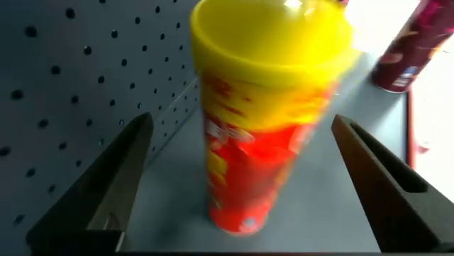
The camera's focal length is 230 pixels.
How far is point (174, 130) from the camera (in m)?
0.312
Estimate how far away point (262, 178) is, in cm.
14.7
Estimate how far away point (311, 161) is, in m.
0.291
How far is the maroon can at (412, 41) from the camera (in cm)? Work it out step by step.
Actual size ≈ 5.5 cm
Edges: (399, 32), (432, 55)
Size in the image = √((432 - 399)² + (55 - 32)²) = 40 px
Depth = focal length × actual size / size in the image = 230 × 5.5 / 40 = 31.6 cm
